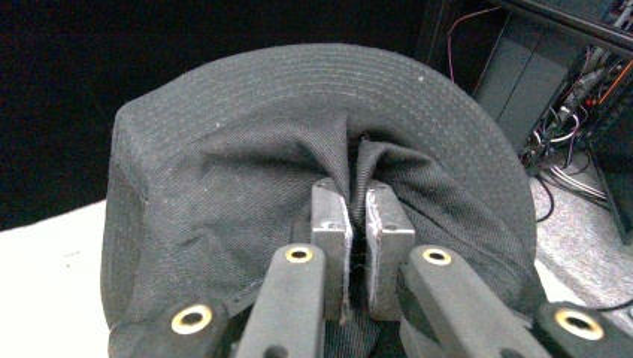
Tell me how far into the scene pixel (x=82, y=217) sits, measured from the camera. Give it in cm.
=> 108.5 cm
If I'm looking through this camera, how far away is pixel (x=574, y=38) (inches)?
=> 36.0 in
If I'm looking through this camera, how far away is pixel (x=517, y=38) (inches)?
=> 40.6 in
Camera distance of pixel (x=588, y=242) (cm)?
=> 123.8 cm
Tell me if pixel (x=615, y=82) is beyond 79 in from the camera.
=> no
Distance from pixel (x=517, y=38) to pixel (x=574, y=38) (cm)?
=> 15.4 cm
